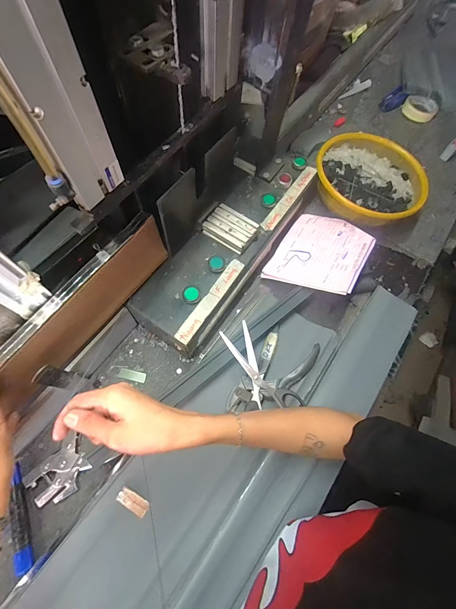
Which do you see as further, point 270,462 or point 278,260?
point 278,260

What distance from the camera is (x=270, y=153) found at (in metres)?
0.54

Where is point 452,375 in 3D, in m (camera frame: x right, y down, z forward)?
(0.982, 0.309, 1.239)

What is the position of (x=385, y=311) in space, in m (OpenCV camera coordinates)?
(0.294, 0.014, 0.528)

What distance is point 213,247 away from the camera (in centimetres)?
49.1

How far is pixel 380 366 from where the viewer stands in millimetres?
520

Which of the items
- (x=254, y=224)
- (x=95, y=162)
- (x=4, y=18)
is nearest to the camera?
(x=4, y=18)

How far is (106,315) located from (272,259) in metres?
0.32

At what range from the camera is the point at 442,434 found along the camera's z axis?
1.08 m

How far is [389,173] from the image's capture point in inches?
23.80

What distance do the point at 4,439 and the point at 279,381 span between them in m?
0.35

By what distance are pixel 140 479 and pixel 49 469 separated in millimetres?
132

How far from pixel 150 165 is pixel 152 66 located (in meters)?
0.10

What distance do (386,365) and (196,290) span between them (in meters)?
0.37

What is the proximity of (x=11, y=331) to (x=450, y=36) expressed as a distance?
1.29 meters

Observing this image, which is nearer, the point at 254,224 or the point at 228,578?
the point at 228,578

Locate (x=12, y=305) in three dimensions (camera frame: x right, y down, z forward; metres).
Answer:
(-0.236, 0.002, 0.310)

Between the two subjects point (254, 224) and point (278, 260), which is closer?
point (254, 224)

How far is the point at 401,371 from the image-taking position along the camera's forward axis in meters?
1.43

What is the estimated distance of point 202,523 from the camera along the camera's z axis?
1.254 ft

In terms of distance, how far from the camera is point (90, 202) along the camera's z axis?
0.29m

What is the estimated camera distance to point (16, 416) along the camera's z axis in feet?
1.18

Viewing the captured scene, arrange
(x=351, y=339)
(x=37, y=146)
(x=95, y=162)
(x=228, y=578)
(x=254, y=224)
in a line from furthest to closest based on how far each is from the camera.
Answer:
(x=351, y=339) > (x=254, y=224) > (x=228, y=578) > (x=95, y=162) > (x=37, y=146)
